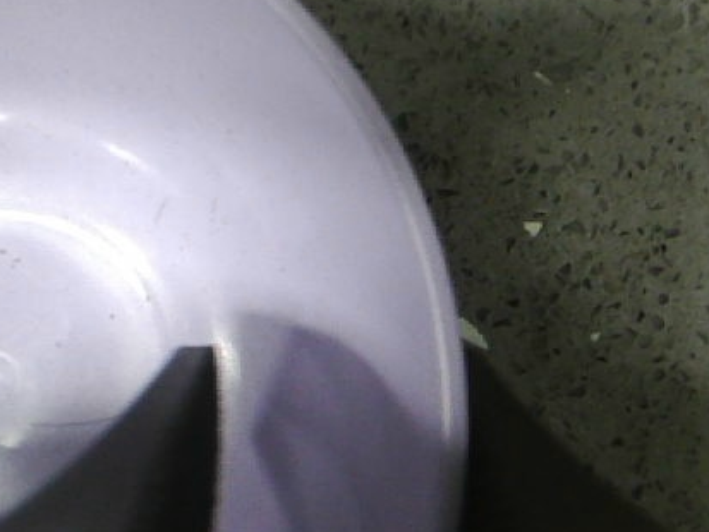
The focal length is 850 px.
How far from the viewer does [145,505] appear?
0.259 feet

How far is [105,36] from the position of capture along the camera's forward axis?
0.373 ft

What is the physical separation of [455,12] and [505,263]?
0.05m

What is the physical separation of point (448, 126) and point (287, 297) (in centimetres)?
5.2

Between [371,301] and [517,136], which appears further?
[517,136]

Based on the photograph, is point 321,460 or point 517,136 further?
point 517,136

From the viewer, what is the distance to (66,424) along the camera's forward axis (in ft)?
0.45

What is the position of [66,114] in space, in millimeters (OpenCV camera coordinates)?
(-44, -23, 126)

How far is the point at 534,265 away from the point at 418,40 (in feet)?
0.15

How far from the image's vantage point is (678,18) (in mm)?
160

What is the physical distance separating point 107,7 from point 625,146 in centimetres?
9.6

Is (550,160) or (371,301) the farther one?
(550,160)

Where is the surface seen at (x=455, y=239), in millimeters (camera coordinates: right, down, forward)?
(18, -5, 153)

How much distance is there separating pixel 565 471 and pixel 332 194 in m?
0.04

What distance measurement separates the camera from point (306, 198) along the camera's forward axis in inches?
4.38

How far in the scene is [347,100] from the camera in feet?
0.32

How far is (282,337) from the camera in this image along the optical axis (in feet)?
0.40

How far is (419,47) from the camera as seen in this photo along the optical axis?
0.15 m

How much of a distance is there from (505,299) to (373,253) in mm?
55

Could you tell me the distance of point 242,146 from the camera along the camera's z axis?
0.12 m

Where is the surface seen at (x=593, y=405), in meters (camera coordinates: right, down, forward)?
(0.041, 0.024, 0.153)

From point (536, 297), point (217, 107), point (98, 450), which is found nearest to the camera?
point (98, 450)

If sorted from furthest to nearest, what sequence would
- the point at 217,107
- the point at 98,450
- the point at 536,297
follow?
the point at 536,297 > the point at 217,107 > the point at 98,450
